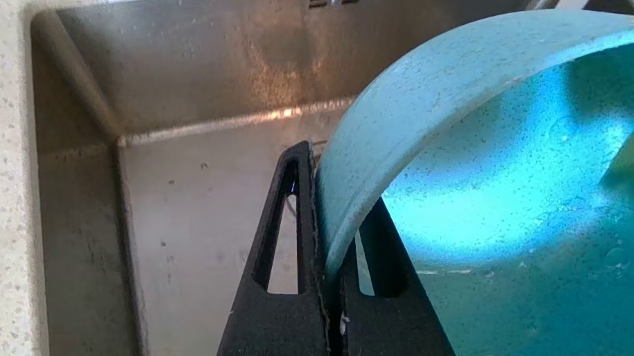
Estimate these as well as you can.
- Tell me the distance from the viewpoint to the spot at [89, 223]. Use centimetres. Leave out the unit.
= 35.6
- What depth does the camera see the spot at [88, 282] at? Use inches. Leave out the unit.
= 12.9
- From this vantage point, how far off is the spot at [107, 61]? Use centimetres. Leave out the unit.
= 38.2
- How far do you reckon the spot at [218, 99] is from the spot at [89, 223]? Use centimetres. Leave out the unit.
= 19.5
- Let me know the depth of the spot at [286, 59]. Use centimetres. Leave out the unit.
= 46.2
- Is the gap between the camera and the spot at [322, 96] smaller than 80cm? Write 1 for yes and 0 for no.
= 1
